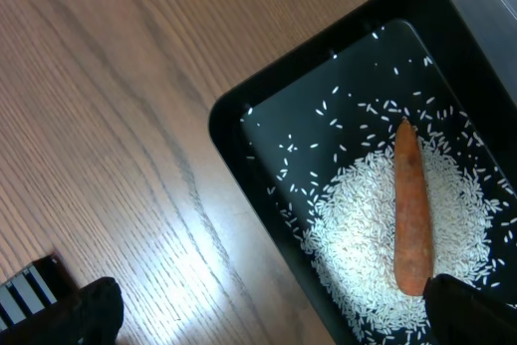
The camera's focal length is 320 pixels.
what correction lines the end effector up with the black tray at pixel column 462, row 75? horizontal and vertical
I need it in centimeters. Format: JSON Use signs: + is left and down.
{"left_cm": -14.0, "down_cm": -3.7}

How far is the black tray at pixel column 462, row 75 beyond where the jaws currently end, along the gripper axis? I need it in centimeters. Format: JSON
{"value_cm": 17.3}

